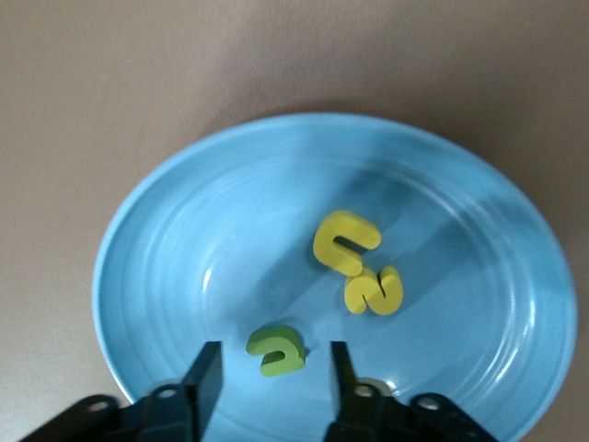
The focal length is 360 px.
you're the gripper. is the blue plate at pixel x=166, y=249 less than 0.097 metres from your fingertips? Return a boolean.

true

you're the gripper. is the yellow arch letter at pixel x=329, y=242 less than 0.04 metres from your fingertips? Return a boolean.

false

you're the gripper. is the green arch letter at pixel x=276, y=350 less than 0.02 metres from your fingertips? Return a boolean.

true

